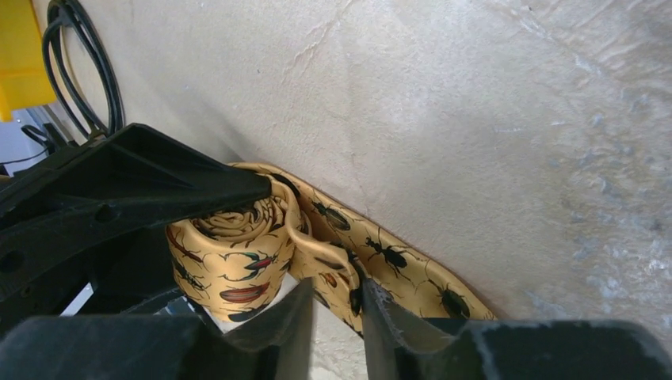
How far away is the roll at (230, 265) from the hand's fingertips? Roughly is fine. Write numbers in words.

Five centimetres

